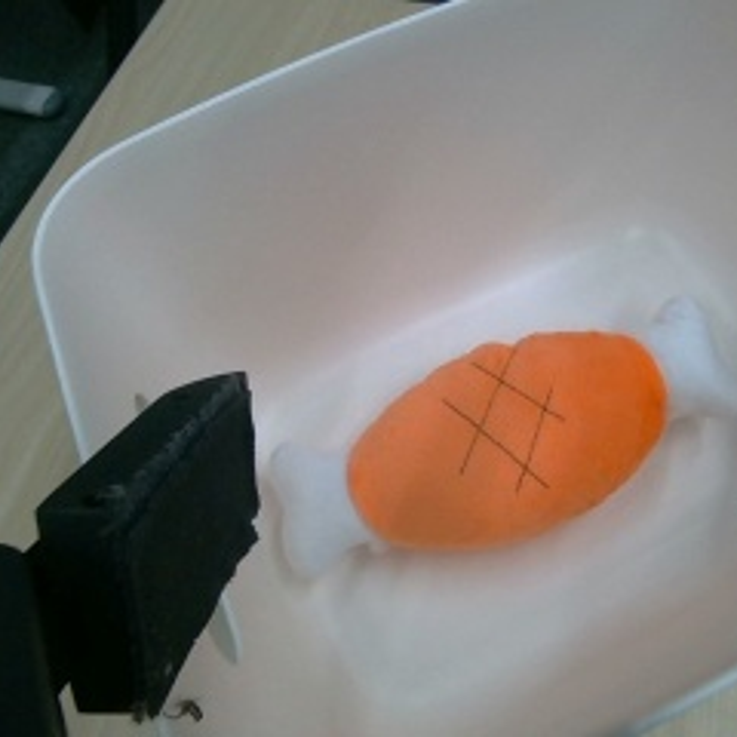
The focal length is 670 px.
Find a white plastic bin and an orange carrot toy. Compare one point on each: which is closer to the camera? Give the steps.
White plastic bin: at (517, 170), depth ≈ 28.5 cm
Orange carrot toy: at (520, 434), depth ≈ 24.5 cm
Depths: 24.5 < 28.5
Closer to the camera: orange carrot toy
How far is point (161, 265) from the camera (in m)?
0.220
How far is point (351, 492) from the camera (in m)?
0.255
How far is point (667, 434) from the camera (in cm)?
29.1
